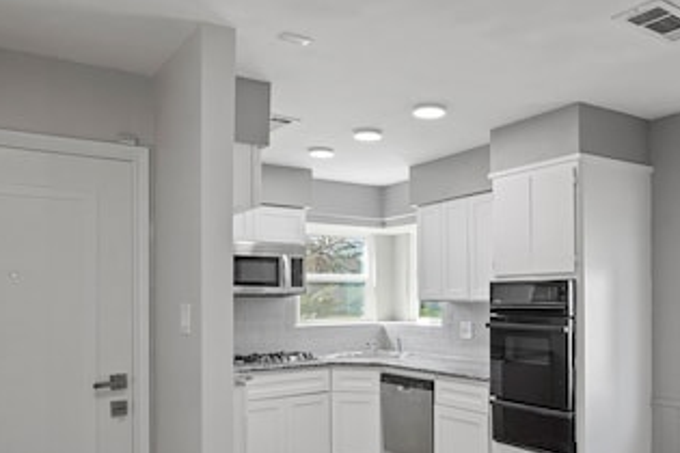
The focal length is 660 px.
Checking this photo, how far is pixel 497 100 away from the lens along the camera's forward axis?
136 inches

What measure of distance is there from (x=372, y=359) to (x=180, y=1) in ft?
11.4

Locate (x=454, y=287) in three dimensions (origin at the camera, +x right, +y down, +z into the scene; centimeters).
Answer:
(83, 45, 467)

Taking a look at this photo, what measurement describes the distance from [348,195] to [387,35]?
10.5ft

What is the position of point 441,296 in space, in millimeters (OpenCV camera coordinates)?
(758, 523, 4801)

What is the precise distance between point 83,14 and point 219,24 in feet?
1.53

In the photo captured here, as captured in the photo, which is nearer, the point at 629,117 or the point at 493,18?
the point at 493,18

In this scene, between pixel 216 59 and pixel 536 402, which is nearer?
pixel 216 59

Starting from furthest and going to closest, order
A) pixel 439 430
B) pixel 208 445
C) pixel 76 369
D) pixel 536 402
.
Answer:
1. pixel 439 430
2. pixel 536 402
3. pixel 76 369
4. pixel 208 445

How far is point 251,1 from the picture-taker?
2.39 m

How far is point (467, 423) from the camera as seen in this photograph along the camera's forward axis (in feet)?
13.4

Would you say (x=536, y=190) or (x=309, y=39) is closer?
(x=309, y=39)

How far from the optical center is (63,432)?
282 centimetres

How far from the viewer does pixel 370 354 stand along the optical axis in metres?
5.61

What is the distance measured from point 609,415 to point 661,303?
726 millimetres

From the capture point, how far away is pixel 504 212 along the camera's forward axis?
12.7ft

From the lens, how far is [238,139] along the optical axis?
313cm

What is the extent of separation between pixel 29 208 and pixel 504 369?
8.49ft

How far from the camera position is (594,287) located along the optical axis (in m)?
3.40

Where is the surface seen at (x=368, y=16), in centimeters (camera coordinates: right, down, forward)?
(11, -76, 249)

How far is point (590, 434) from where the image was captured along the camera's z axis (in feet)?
10.9

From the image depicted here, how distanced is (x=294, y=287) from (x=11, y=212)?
247 cm

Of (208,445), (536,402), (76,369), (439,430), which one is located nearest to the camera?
(208,445)
